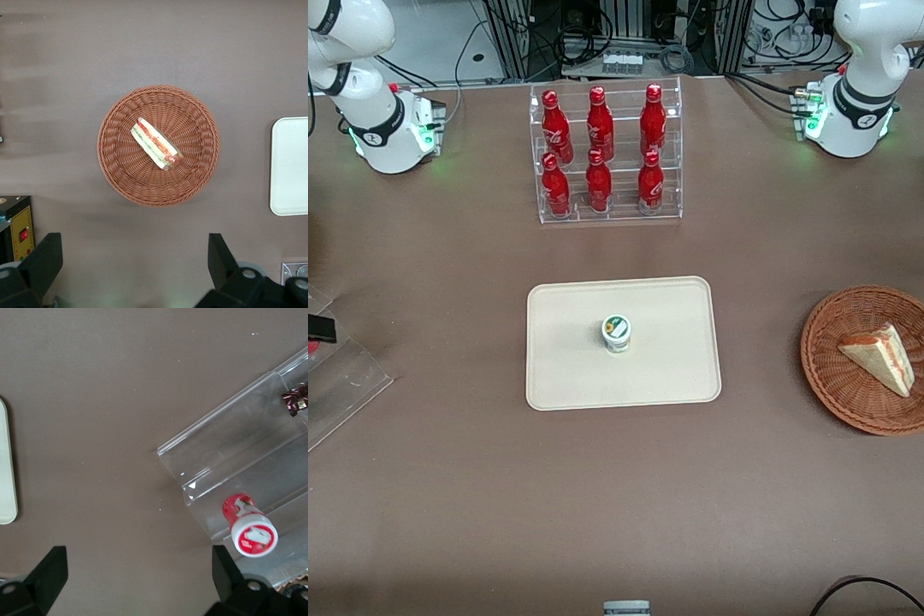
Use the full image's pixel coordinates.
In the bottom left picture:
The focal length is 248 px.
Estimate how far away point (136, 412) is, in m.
0.434
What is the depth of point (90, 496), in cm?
49.0
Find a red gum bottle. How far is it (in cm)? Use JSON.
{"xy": [249, 525], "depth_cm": 30.2}
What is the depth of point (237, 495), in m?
0.375
